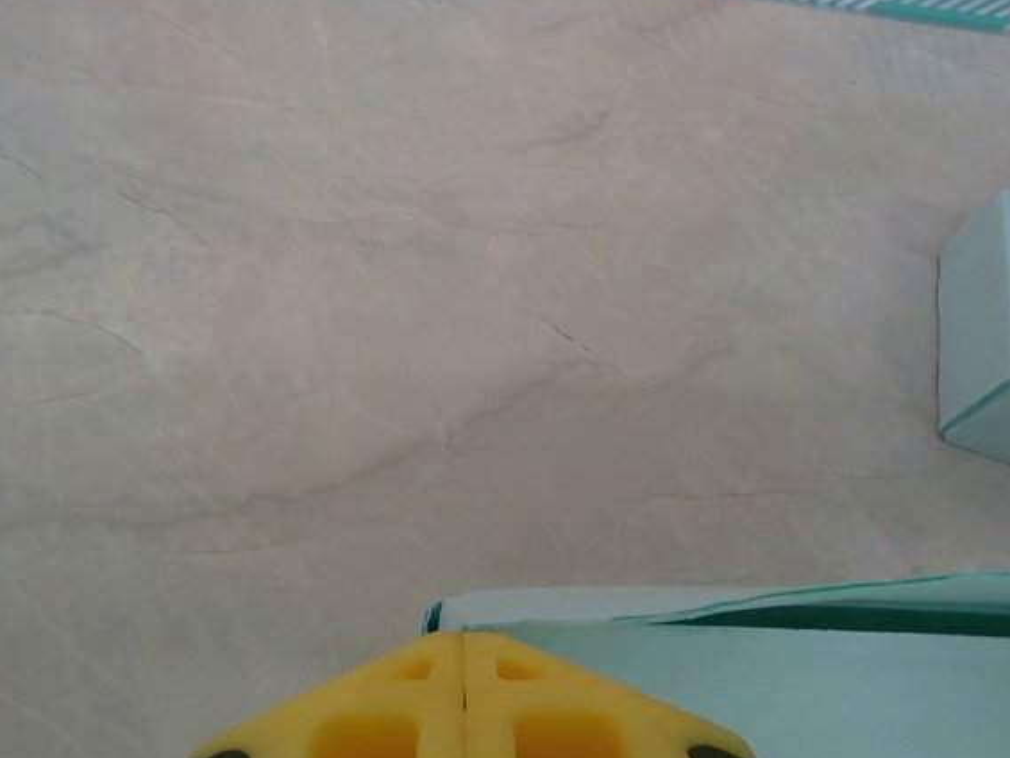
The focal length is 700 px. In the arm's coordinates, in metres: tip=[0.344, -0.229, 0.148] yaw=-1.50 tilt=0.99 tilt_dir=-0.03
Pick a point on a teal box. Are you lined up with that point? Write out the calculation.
Teal box: at (993, 263)
Where the gripper would land if lowered straight down: (400, 752)
Error right in the picture ≈ 0.227 m
Error up in the picture ≈ 0.171 m
Picture right, in the arm's axes = (cos(yaw), sin(yaw)) = (cos(-1.50), sin(-1.50)) = (0.071, -0.997)
Picture up, in the arm's axes = (-sin(yaw), cos(yaw)) = (0.997, 0.071)
Move = error right × picture right + error up × picture up = 0.227 × (0.071, -0.997) + 0.171 × (0.997, 0.071) = (0.187, -0.214) m
New position = tip + move = (0.344, -0.229) + (0.187, -0.214) = (0.531, -0.443) m
Length of the move = √(0.187² + (-0.214)²) = 0.284 m
Lined up (within 0.02 m)? 0.284 ≥ 0.02, so no
